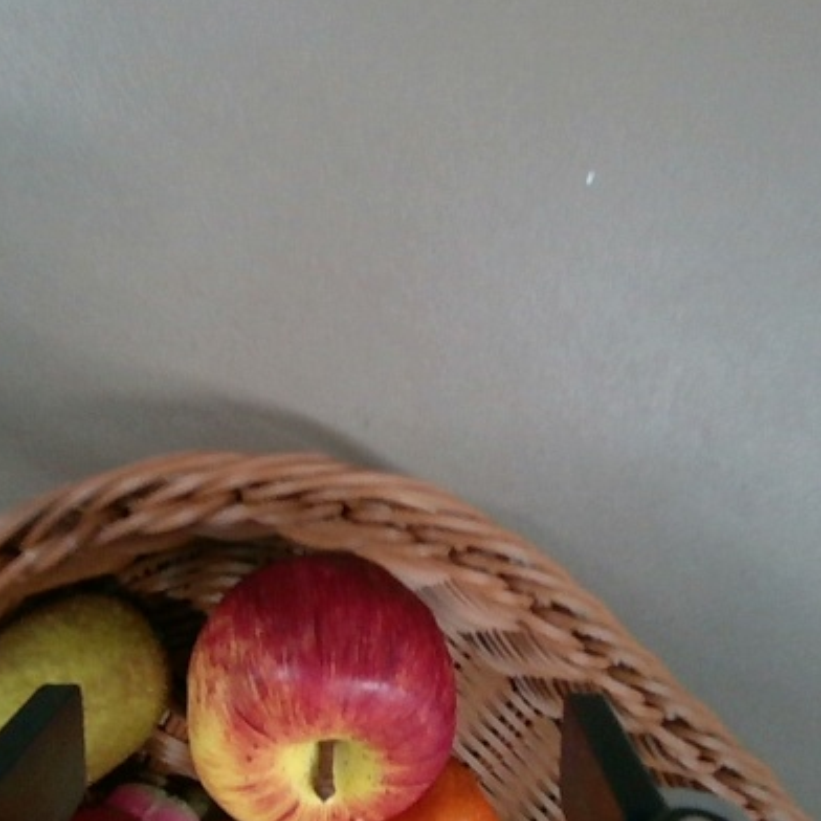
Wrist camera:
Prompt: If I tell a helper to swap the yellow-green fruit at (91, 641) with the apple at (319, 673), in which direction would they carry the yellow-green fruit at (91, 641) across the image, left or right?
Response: Right

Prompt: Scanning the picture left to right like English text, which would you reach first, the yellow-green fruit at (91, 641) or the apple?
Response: The yellow-green fruit

